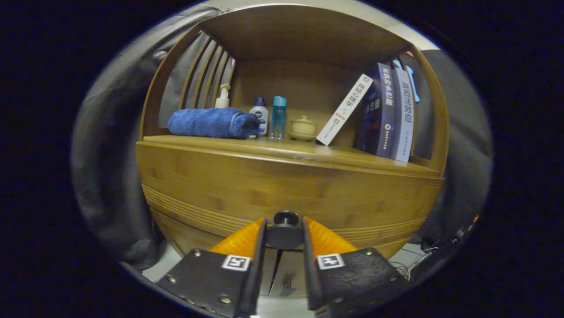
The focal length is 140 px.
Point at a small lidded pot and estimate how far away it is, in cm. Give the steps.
Pixel: (303, 126)
Opposite edges: (291, 128), (315, 128)
Size in pixels = 315 − 291 = 24 px
True size ≈ 6.5 cm
Depth = focal length × true size ÷ size in pixels = 140 × 6.5 ÷ 24 = 37.9 cm
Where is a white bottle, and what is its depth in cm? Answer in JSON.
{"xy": [260, 114], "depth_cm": 39.4}
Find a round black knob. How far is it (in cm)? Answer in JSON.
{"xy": [284, 230], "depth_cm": 11.5}
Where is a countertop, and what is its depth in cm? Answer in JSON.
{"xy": [303, 152], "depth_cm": 14.9}
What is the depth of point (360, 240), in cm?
15.6
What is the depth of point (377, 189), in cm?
14.2
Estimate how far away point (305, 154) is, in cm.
14.6
